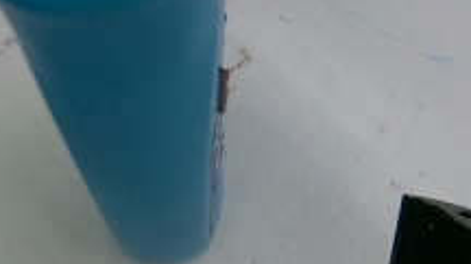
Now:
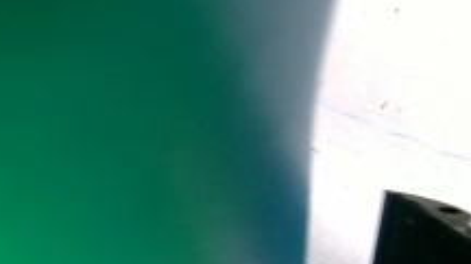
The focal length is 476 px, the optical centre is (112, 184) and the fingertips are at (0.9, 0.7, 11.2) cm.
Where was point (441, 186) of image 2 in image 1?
[372, 58]
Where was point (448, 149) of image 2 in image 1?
[386, 30]
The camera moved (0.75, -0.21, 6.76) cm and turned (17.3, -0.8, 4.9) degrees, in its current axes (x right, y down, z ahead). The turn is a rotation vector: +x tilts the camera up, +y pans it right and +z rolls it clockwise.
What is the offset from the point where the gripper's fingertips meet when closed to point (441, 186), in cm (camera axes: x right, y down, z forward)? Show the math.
Same point in image 1: (372, 58)
Lens distortion: small
Without the rotation = (372, 58) rotated by (-17.3, 0.8, -4.9) degrees = (365, 183)
Disparity in x = 365 - 441 = -76 px
Pixels from centre = 365 - 112 = 253 px
Depth = (focal length * move right - pixels from centre * move ahead) / disparity = (476 * 0.75 - 253 * 6.76) / (-76) = (357 - 1710.28) / (-76) = -1353.28 / (-76) = 17.8 cm
Right of the camera = (x - centre x) * depth / focal length = (441 - 112) * 17.8 / 476 = 12.3 cm
Down from the camera = (y - centre y) * depth / focal length = (186 - 184) * 17.8 / 476 = 0.1 cm
Offset = (right, down, depth) - fingertips = (12.3, 0.1, 17.8) - (0.9, 0.7, 11.2) = (11.4, -0.6, 6.6) cm
Between the fingers? no
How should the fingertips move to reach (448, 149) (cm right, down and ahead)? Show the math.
Same point in image 1: (386, 30)
Lens distortion: small
Without the rotation = (386, 30) rotated by (-17.3, 0.8, -4.9) degrees = (372, 156)
Disparity in x = 372 - 448 = -76 px
Pixels from centre = 372 - 112 = 260 px
Depth = (focal length * move right - pixels from centre * move ahead) / disparity = (476 * 0.75 - 260 * 6.76) / (-76) = (357 - 1757.6) / (-76) = -1400.6 / (-76) = 18.4 cm
Right of the camera = (x - centre x) * depth / focal length = (448 - 112) * 18.4 / 476 = 13.0 cm
Down from the camera = (y - centre y) * depth / focal length = (149 - 184) * 18.4 / 476 = -1.4 cm
Offset = (right, down, depth) - fingertips = (13.0, -1.4, 18.4) - (0.9, 0.7, 11.2) = (12.1, -2.1, 7.2) cm
Between the fingers? no
